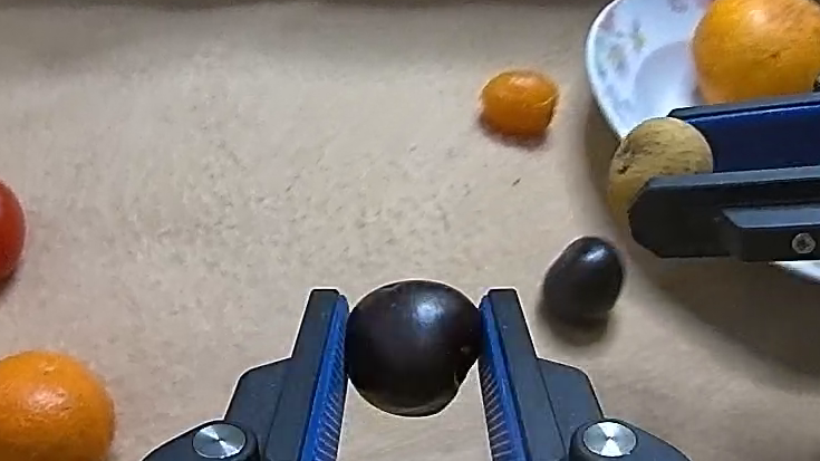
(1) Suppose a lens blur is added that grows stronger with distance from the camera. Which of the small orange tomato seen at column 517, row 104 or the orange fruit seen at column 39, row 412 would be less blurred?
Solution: the orange fruit
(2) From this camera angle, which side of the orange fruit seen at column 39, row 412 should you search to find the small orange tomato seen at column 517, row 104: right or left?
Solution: right
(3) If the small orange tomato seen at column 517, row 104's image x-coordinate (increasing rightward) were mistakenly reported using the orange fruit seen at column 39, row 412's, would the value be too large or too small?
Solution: too small
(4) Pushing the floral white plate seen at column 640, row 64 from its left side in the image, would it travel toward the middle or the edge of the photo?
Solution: the edge
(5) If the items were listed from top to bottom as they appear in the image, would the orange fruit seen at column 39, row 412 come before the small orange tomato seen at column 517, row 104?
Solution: no
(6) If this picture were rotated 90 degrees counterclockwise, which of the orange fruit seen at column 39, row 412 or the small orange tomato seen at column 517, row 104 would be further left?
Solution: the small orange tomato
